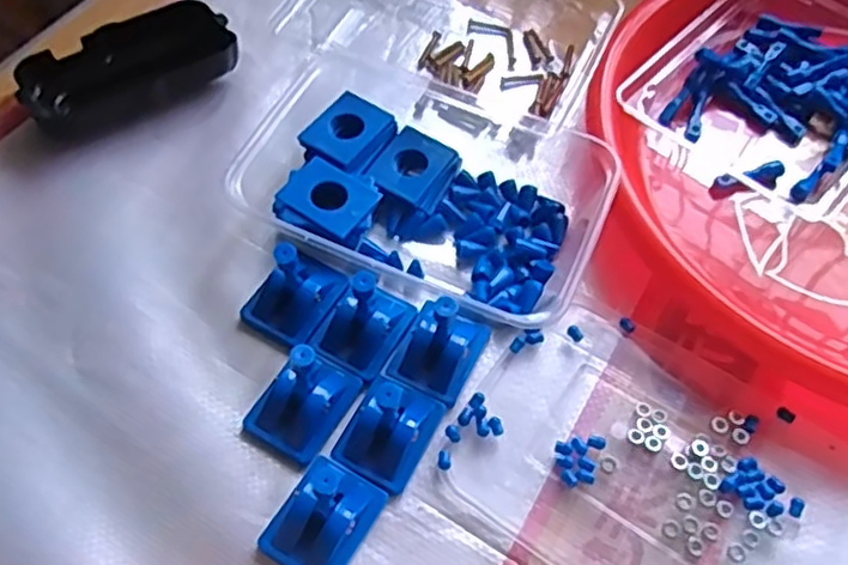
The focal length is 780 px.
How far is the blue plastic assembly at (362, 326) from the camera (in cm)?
33.8
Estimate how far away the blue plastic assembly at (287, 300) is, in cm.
34.6
